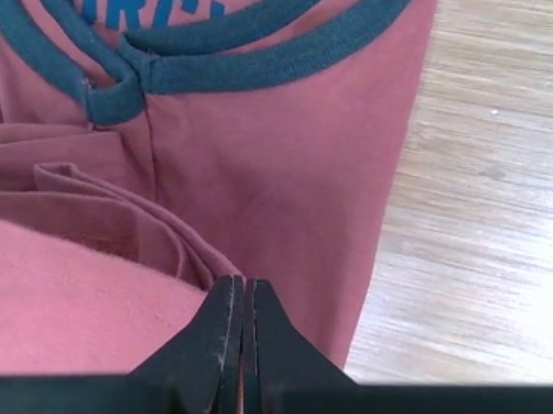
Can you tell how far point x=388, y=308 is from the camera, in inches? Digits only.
10.5
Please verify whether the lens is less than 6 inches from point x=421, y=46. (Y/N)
N
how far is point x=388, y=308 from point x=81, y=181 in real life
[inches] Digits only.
5.7
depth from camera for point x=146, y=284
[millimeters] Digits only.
163
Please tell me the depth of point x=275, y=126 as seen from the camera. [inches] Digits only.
10.1
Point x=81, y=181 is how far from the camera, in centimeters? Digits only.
23.8
